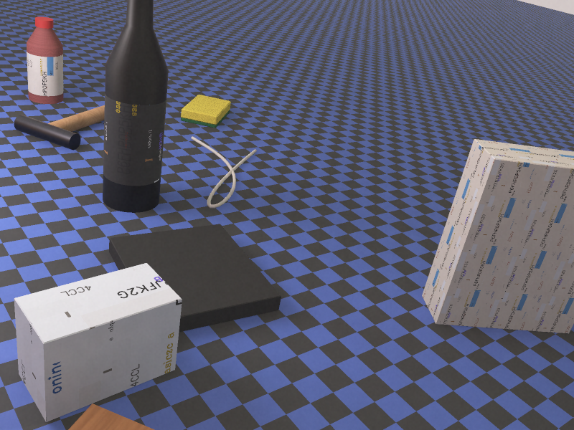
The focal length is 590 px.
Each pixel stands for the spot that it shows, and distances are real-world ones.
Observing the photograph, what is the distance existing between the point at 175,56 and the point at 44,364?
122.0cm

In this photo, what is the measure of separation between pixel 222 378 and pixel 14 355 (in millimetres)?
187

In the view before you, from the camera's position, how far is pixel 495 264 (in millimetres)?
642

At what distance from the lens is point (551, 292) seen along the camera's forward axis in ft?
2.193

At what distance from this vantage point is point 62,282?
0.631m

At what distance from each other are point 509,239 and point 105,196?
0.507 meters

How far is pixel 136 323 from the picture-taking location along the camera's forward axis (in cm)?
48.4

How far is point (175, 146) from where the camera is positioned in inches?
39.66

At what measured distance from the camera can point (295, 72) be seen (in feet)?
5.243

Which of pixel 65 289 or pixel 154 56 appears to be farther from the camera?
pixel 154 56

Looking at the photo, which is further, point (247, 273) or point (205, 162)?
point (205, 162)

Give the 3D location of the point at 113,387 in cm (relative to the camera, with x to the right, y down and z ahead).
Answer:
(-14.8, 14.7, 50.0)

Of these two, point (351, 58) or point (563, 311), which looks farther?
point (351, 58)

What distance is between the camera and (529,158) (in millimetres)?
600

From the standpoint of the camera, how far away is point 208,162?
0.972 meters

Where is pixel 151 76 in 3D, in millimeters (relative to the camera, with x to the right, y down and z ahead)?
(-162, -167, 707)

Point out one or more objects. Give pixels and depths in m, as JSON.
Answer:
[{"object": "hammer", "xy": [60, 127], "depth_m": 0.948}, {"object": "sponge", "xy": [206, 111], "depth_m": 1.120}, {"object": "box", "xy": [95, 337], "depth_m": 0.462}]

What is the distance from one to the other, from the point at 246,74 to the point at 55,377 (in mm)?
1145
